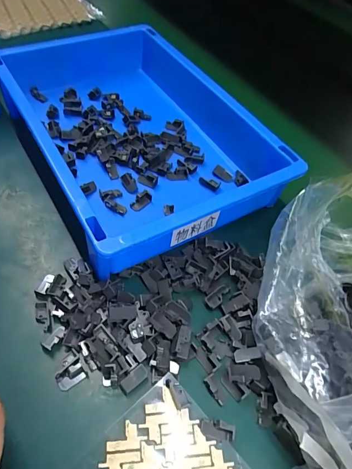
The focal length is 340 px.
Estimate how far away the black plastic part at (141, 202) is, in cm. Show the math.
Opposite edges: (132, 209), (149, 192)
True size ≈ 2.4 cm
Apparent size = √((149 - 132)² + (209 - 192)²) = 24 px
Distance from the camera = focal length × true size / apparent size = 340 × 2.4 / 24 = 34.0 cm
